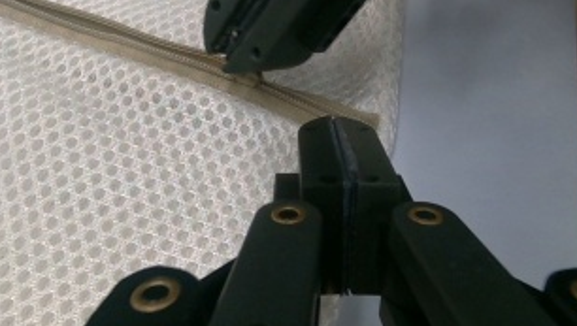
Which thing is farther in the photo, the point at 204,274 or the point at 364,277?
the point at 204,274

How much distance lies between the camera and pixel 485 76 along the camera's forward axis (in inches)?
5.25

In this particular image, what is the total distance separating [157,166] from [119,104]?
23mm

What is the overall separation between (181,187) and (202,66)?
0.124 ft

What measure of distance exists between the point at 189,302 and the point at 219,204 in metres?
0.053

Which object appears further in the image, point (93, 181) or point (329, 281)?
point (93, 181)

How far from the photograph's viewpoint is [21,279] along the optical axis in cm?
9.6

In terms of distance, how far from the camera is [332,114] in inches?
4.49

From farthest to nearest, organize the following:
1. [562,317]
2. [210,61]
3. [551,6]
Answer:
[551,6] > [210,61] > [562,317]

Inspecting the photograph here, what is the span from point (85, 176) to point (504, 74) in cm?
13.2

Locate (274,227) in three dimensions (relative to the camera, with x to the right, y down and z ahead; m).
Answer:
(-0.002, 0.009, 0.059)

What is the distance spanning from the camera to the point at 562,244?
0.107 metres

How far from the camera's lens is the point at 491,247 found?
4.20 inches

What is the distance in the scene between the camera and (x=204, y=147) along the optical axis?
110 millimetres

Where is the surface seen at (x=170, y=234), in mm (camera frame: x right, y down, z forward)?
(-29, 17, 101)

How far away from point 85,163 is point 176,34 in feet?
0.156

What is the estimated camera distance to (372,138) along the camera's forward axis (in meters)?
0.081

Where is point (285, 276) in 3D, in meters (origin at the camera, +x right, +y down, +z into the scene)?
(0.000, 0.014, 0.051)

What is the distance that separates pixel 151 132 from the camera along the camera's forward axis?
113 millimetres

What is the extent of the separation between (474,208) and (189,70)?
0.295 feet

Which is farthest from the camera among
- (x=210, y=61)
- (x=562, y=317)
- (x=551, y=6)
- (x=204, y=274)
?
(x=551, y=6)

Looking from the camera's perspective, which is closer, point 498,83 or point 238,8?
point 238,8

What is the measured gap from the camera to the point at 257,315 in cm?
4.5
